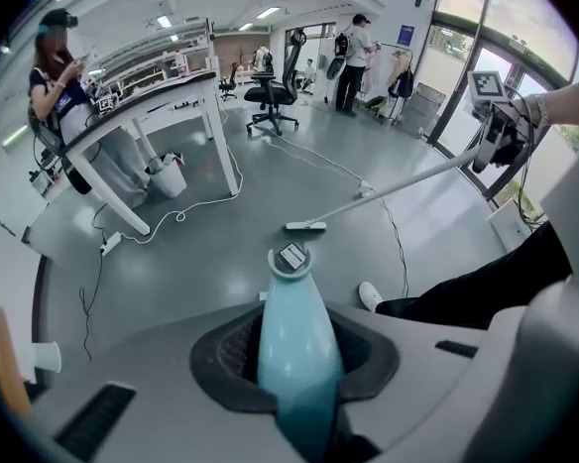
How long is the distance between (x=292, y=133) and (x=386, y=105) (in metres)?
2.354

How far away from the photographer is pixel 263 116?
162.1cm

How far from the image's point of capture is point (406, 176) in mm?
1394

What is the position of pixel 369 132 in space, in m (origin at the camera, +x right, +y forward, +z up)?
(1.287, 1.981, 1.606)

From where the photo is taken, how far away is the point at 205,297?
692 mm

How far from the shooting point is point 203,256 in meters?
0.809

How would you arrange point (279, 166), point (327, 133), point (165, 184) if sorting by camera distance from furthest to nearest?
1. point (327, 133)
2. point (279, 166)
3. point (165, 184)

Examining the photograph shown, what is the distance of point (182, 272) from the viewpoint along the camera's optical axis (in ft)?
2.447

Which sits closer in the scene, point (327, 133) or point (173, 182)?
point (173, 182)

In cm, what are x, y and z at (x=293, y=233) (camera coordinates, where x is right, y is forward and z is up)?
(2.8, 93.0, -1.2)

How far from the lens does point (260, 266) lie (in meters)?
0.809

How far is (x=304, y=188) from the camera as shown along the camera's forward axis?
1143 mm

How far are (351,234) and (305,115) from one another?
7.427ft

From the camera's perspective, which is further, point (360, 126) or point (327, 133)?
point (360, 126)

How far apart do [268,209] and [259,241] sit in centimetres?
24.8

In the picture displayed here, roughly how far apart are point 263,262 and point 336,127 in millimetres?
2223

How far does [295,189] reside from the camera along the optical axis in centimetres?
112.9

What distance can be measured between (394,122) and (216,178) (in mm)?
3839

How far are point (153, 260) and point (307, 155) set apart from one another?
156.3 centimetres

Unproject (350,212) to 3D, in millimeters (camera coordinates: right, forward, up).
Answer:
(448, 1049, 138)

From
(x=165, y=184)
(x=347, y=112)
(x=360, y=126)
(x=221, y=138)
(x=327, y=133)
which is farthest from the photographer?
(x=347, y=112)

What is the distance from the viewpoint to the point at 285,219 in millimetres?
979

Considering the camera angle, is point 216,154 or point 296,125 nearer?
point 216,154
